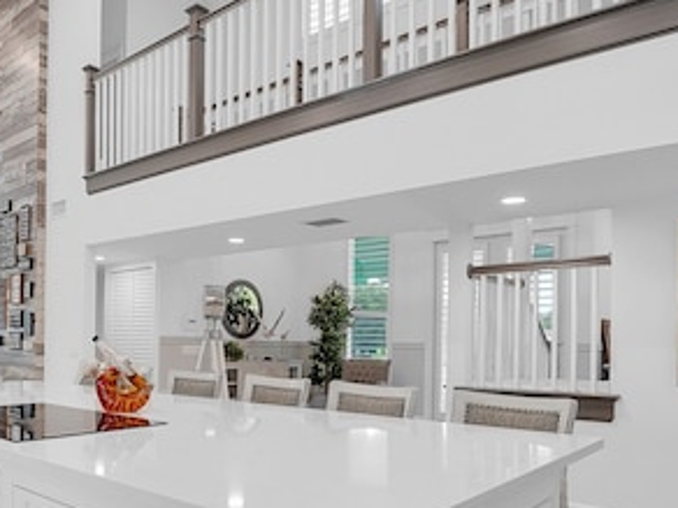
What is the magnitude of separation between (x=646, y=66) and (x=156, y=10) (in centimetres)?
589

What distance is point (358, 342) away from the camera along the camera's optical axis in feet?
32.4

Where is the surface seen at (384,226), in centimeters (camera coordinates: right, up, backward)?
(28, 16, -473)

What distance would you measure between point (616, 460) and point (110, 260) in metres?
5.05

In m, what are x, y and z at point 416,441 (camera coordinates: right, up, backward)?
(0.21, -0.53, -1.88)

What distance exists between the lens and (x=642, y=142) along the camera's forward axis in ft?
9.39

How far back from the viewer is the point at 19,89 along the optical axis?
20.6ft

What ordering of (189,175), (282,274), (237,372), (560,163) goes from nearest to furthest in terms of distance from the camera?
(560,163), (189,175), (237,372), (282,274)

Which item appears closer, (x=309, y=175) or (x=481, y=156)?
(x=481, y=156)

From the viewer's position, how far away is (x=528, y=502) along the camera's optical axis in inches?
60.8

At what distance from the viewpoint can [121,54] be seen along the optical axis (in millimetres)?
7273

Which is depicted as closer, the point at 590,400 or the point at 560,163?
the point at 560,163

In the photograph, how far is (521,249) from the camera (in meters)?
6.18

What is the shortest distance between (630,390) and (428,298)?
5.31 m

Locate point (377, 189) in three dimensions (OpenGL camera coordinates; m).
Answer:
(0.18, 0.32, -3.66)

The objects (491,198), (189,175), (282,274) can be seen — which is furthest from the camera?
(282,274)

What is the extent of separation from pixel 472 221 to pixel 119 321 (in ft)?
14.9

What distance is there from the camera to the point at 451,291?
452 centimetres

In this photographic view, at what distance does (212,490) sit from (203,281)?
22.6 ft

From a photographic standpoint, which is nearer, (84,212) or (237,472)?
(237,472)

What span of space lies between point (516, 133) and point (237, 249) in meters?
3.53

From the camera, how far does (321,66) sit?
4.15 m

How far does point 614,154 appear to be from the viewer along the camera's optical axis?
2938 millimetres
